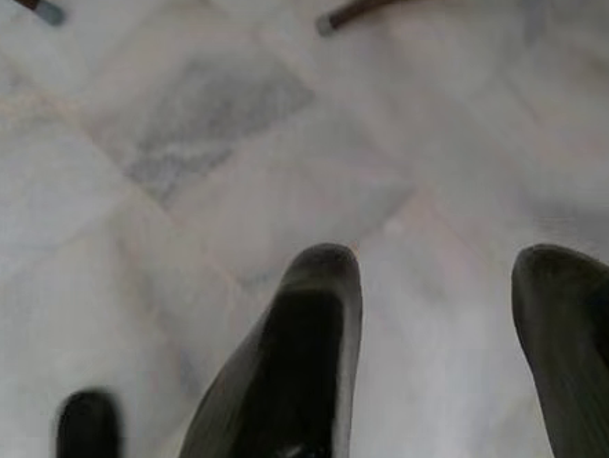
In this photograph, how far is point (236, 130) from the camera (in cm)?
75.7

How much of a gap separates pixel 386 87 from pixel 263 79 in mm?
170

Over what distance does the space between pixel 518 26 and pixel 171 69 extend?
50.5cm

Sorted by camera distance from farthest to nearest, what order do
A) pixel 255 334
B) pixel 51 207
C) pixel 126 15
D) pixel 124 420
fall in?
pixel 126 15 > pixel 51 207 > pixel 124 420 > pixel 255 334

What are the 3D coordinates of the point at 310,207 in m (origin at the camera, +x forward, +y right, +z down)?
(0.717, 0.009, -0.027)

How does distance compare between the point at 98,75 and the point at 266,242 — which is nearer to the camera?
the point at 266,242

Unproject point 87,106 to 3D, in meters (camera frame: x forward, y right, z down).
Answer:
(0.787, -0.292, -0.165)

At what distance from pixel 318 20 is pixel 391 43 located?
0.362ft

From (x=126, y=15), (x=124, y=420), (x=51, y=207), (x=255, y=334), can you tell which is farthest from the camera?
(x=126, y=15)

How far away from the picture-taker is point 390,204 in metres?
0.710

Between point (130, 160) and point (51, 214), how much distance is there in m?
0.118

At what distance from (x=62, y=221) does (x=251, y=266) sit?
24.9 cm

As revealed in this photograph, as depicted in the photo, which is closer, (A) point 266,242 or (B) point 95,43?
(A) point 266,242

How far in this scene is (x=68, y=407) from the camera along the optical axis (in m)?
0.657

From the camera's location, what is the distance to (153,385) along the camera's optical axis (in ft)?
2.197

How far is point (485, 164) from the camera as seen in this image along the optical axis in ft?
2.383

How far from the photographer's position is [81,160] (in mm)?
760

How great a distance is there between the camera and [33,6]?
81.4 centimetres

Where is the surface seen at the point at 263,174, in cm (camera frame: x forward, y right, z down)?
(73.5, -5.1, -7.0)

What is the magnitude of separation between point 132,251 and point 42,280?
4.49 inches

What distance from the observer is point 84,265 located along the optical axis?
717mm

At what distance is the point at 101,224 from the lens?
0.732m

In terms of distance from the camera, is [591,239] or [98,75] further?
[98,75]
